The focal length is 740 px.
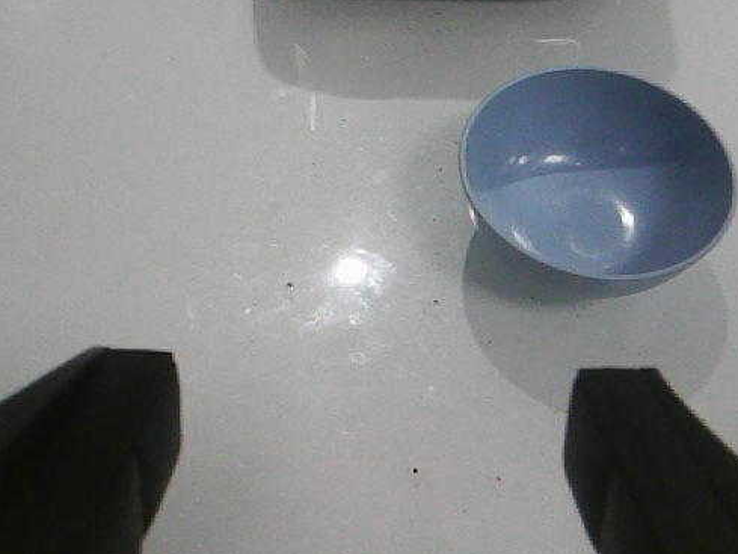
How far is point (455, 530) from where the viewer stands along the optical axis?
1.088 ft

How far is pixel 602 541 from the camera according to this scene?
95mm

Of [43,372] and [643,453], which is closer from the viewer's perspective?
[643,453]

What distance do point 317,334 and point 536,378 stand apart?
111mm

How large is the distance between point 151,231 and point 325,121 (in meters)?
0.123

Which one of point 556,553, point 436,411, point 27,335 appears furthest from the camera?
point 27,335

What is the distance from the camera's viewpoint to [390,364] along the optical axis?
1.216 feet

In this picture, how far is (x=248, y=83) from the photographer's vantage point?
46.8 centimetres

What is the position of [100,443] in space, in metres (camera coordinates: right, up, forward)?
(-0.032, -0.020, 0.091)

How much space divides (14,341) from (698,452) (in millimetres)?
364

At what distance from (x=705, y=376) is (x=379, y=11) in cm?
31.1

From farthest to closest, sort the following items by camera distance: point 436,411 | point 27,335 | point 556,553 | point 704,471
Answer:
point 27,335
point 436,411
point 556,553
point 704,471

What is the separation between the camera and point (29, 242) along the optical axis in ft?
1.346

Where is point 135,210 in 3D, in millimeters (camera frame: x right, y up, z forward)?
(-131, 38, 419)

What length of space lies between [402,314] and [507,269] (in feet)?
0.209

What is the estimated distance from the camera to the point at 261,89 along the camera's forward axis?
1.526 ft

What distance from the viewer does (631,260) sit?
0.391 meters

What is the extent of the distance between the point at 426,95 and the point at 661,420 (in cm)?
38.9

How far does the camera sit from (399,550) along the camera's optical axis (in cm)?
32.9

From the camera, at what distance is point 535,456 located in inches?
13.65

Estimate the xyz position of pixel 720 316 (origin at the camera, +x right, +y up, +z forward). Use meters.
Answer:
(0.181, -0.020, 0.381)

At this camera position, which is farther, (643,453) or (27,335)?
(27,335)

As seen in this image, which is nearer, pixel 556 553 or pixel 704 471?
pixel 704 471
